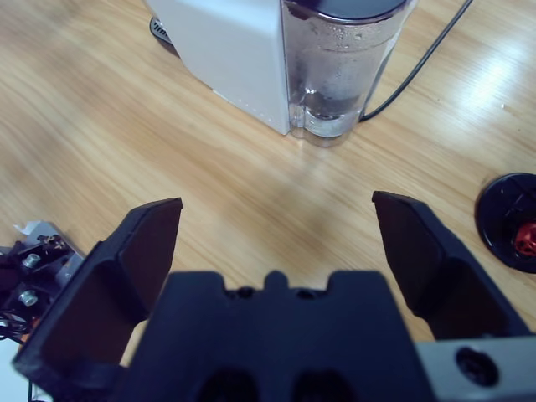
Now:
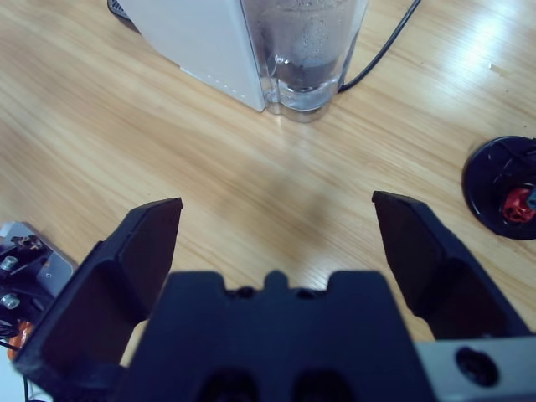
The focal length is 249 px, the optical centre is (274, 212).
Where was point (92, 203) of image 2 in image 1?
[118, 208]
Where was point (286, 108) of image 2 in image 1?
[309, 133]
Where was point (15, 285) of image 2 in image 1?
[35, 282]
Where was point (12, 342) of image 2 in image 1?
[25, 339]
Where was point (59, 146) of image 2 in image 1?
[92, 152]
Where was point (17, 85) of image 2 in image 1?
[55, 92]
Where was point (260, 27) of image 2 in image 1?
[298, 61]
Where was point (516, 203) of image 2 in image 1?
[527, 236]
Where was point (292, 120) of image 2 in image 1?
[314, 144]
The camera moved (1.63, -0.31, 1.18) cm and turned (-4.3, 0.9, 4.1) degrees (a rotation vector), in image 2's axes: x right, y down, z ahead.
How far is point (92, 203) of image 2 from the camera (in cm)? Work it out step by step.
Match in image 1: (118, 208)
Lens distortion: small
Corrected for the turn = (118, 208) rotated by (4.3, -0.9, -4.1) degrees = (112, 201)
Parallax in x = 112 − 92 = 20 px
Pixels from centre = 112 − 274 = -162 px
Depth = (focal length × move right − pixels from centre × move ahead) ÷ parallax = (249 × 1.63 − (-162) × 1.18) ÷ 20 = (405.87 − (-191.16)) ÷ 20 = 597.03 ÷ 20 = 29.9 cm
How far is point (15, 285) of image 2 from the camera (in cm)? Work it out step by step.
Match in image 1: (35, 282)
Lens distortion: too large to triangulate
Depth ≈ 25.9 cm
